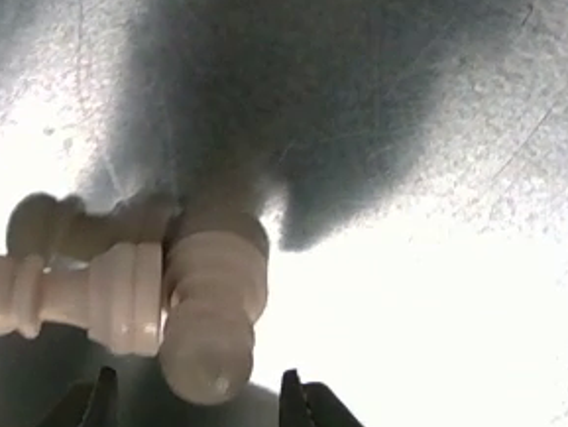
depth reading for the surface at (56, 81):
11 centimeters
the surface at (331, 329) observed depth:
12 centimeters
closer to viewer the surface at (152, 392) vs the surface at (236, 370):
the surface at (236, 370)
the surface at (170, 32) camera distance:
11 centimeters
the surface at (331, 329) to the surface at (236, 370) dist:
3 centimeters
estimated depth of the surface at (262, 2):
11 centimeters
